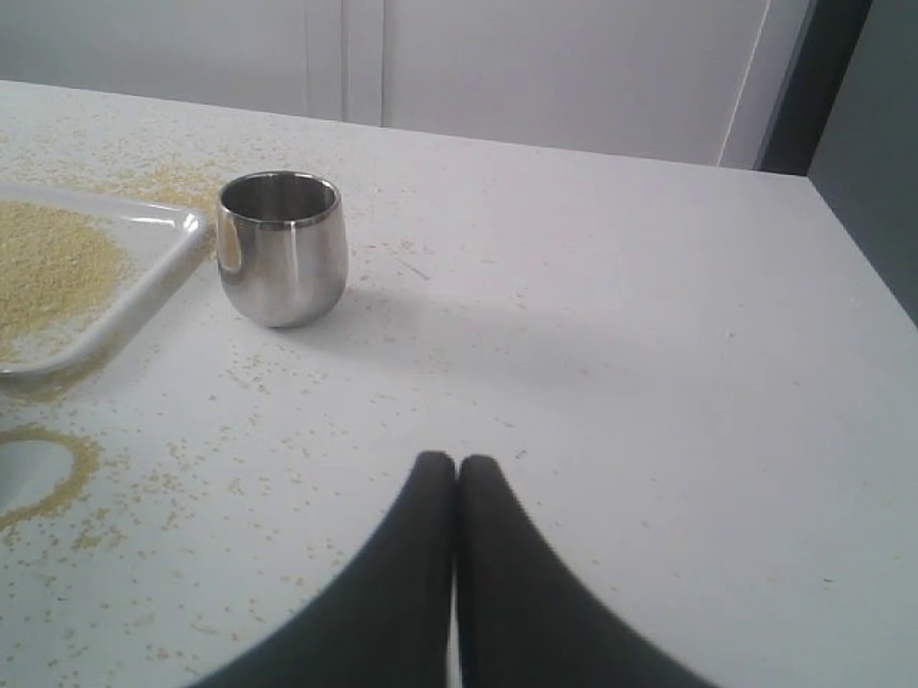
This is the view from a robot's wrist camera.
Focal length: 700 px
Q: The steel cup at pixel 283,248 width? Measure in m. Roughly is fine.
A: I'd estimate 0.07 metres.
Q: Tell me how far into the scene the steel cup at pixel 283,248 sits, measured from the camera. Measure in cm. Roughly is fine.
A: Roughly 39 centimetres.
